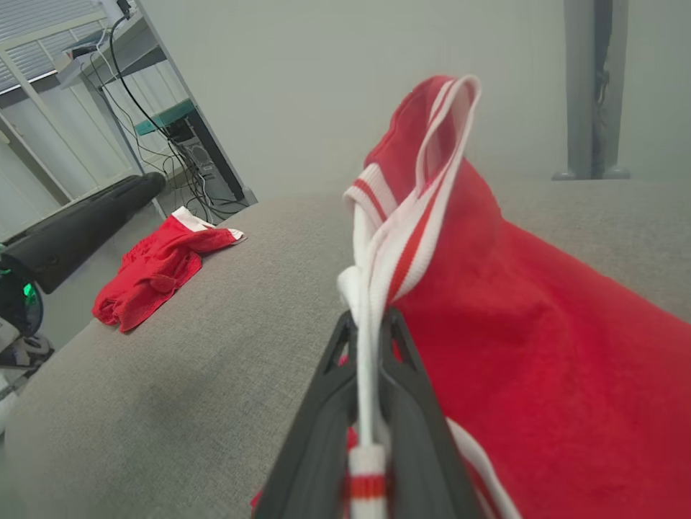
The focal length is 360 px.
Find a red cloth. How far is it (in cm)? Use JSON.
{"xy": [160, 264], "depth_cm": 42.1}
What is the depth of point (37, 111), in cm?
237.2
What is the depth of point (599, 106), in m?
0.52
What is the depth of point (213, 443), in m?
0.23
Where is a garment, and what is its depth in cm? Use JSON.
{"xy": [630, 420], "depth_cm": 14.8}
